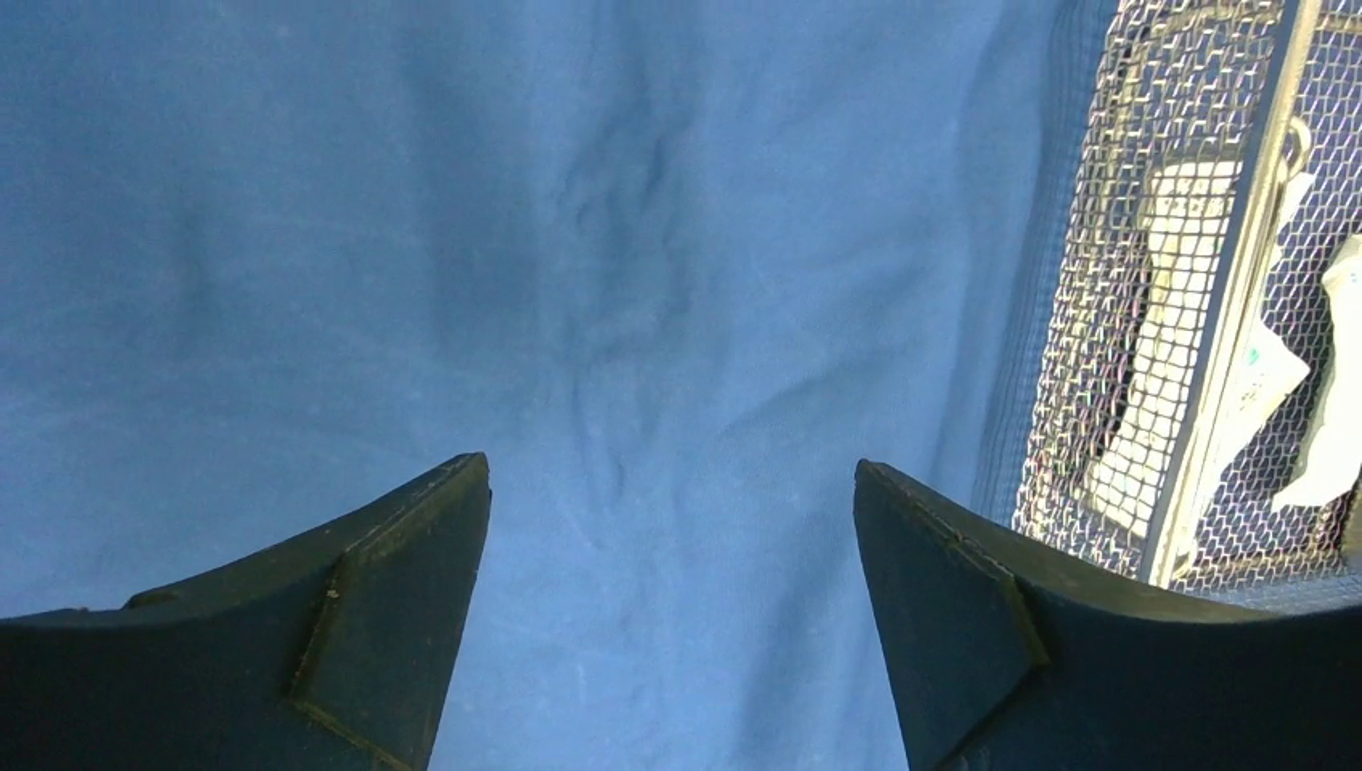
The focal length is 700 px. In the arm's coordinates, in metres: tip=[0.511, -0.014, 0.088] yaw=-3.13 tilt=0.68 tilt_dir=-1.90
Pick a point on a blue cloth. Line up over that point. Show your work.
Blue cloth: at (603, 240)
Going straight down, the gripper lands at: (618, 402)
Error right in the image ≈ -0.003 m
Error up in the image ≈ 0.048 m
Image right, in the arm's axes = (cos(yaw), sin(yaw)) = (cos(-3.13), sin(-3.13)) = (-1.000, -0.012)
Image up, in the arm's axes = (-sin(yaw), cos(yaw)) = (0.012, -1.000)
Move = error right * image right + error up * image up = -0.003 * (-1.000, -0.012) + 0.048 * (0.012, -1.000) = (0.004, -0.048) m
Goal = tip + move = (0.511, -0.014) + (0.004, -0.048) = (0.515, -0.062) m
Length of the move = sqrt(0.004^2 + (-0.048)^2) = 0.048 m
Lined up before moving (within 0.02 m)? 0.048 >= 0.02, so no
